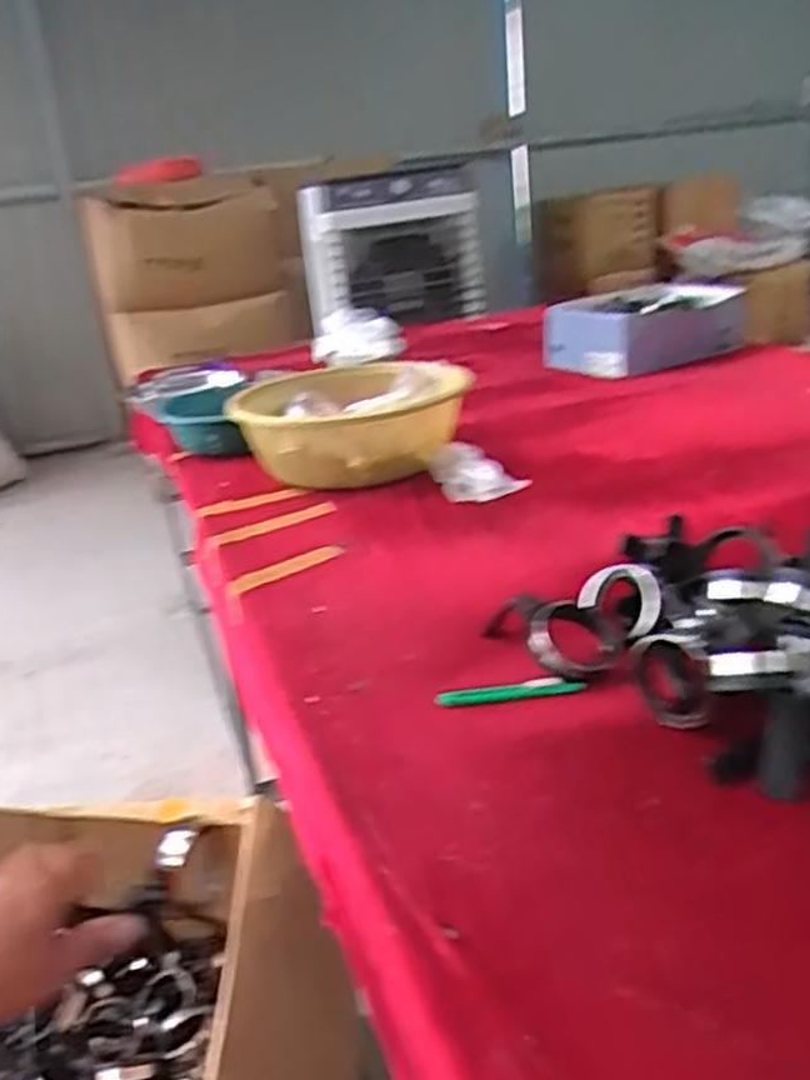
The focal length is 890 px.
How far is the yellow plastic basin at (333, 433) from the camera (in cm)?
138.5
